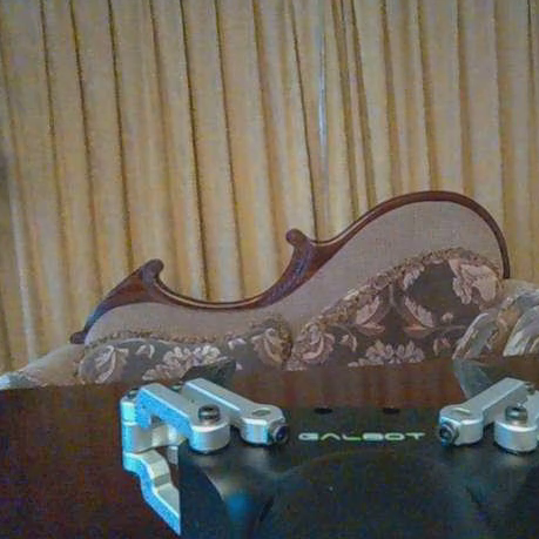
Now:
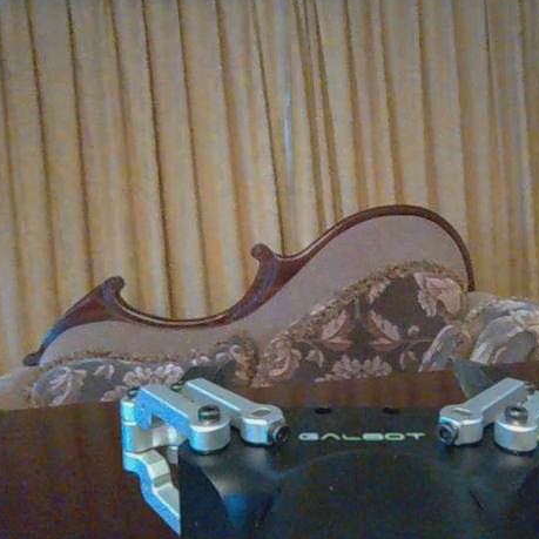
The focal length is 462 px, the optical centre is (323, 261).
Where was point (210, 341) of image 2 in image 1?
[246, 323]
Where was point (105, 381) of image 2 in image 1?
[146, 359]
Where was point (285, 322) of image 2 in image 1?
[320, 306]
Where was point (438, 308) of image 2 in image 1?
[473, 295]
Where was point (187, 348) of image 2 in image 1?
[223, 330]
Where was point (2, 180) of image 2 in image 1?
[48, 165]
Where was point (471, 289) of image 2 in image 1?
[507, 276]
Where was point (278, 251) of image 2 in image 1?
[312, 237]
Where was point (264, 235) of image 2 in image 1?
[298, 220]
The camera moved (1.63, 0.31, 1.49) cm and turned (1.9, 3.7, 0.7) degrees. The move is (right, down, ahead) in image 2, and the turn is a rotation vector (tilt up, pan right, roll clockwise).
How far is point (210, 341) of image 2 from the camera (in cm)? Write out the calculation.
In image 1: (246, 323)
Lens distortion: small
With the camera's turn undone = (246, 323) rotated by (-1.9, -3.7, -0.7) degrees = (215, 341)
Disparity in x = 215 - 210 = 5 px, too small to triangulate
Estimated depth ≈ 166.5 cm
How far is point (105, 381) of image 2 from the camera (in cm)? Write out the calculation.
In image 1: (146, 359)
Lens distortion: small
With the camera's turn undone = (146, 359) rotated by (-1.9, -3.7, -0.7) degrees = (111, 381)
Disparity in x = 111 - 105 = 6 px, too small to triangulate
Estimated depth ≈ 144.4 cm
